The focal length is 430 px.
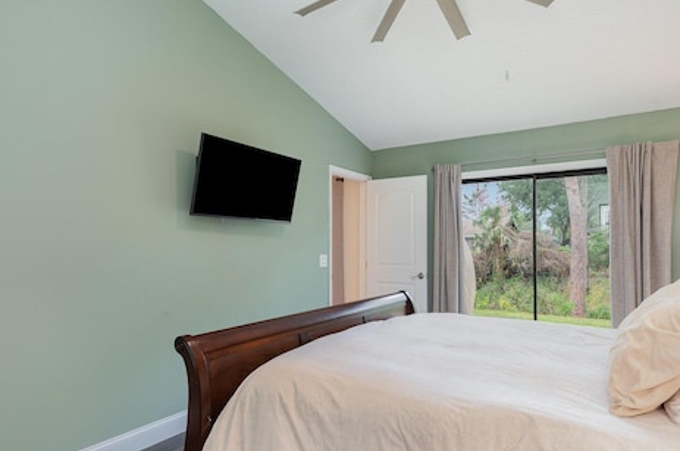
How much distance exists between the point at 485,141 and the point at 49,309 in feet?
12.9

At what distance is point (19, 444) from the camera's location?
2.12 metres

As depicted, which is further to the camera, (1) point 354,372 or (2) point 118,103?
(2) point 118,103

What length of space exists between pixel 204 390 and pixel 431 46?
281 centimetres

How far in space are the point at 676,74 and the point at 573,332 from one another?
92.9 inches

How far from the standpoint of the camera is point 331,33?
3213mm

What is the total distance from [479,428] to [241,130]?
284 cm

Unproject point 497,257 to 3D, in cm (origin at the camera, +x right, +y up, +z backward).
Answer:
(178, -37, -476)

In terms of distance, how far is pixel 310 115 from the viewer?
4.11m

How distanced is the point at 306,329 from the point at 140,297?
125cm

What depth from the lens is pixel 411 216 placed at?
4.58m

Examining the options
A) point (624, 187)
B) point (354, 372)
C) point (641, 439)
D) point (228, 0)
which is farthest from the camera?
point (624, 187)

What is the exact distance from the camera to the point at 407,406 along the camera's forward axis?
4.11 feet

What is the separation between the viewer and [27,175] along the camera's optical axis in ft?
7.25

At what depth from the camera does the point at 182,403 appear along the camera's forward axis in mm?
2937

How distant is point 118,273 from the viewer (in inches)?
102

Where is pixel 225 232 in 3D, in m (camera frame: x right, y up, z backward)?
(-0.85, -0.06, -3.24)

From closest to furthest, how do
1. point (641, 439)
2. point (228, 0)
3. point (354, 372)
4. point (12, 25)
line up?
point (641, 439) → point (354, 372) → point (12, 25) → point (228, 0)

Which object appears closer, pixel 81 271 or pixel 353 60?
pixel 81 271

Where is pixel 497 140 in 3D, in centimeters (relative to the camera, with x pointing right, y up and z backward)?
(162, 87, -436)

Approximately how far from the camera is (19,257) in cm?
217

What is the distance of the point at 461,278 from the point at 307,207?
1.75m
